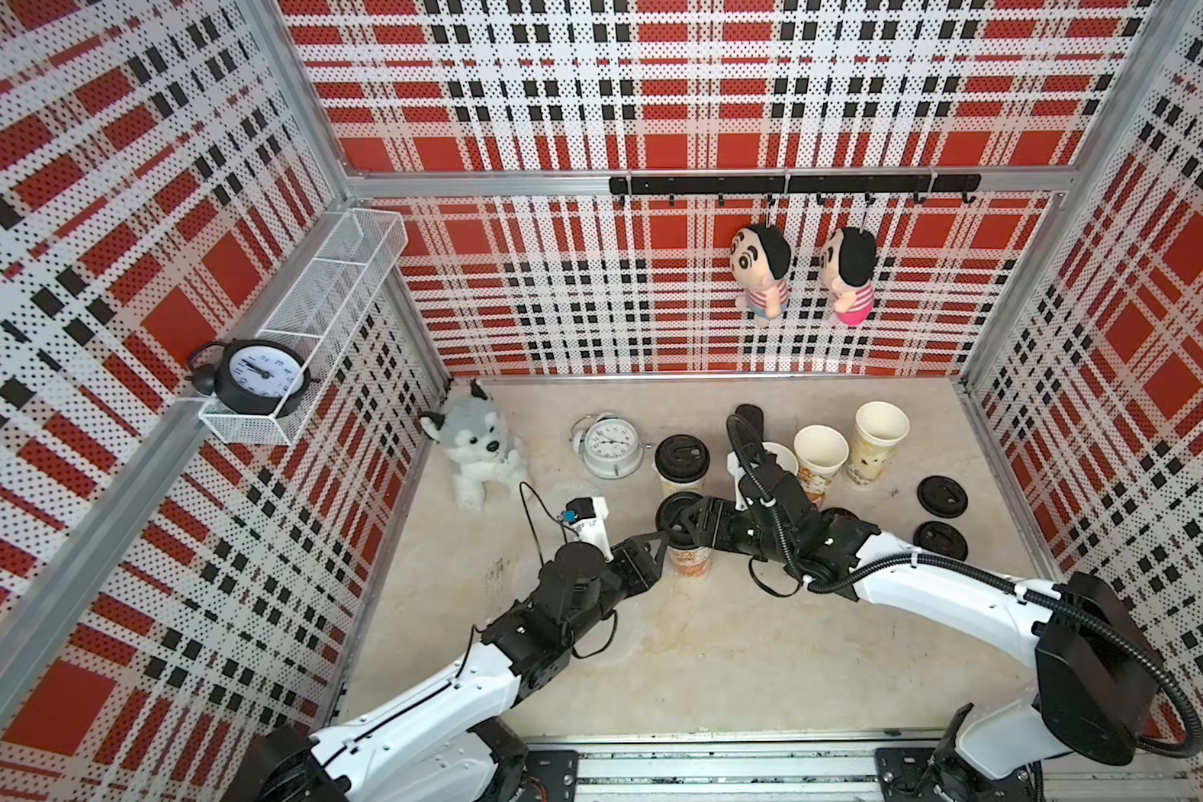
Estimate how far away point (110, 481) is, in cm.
55.1
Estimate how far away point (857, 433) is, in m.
0.932
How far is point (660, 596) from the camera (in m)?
0.924
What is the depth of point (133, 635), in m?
0.575
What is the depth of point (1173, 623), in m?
0.769
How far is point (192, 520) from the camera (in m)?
0.644
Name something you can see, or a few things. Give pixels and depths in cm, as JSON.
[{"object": "hanging boy doll striped shirt", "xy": [762, 256], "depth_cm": 92.5}, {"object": "hanging doll pink shirt", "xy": [848, 266], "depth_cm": 95.9}, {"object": "black alarm clock on shelf", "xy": [268, 379], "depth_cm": 65.2}, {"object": "white twin-bell alarm clock", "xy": [608, 446], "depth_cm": 107.0}]
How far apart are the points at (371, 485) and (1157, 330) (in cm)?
127.7
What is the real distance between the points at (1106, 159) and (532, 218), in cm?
93.5
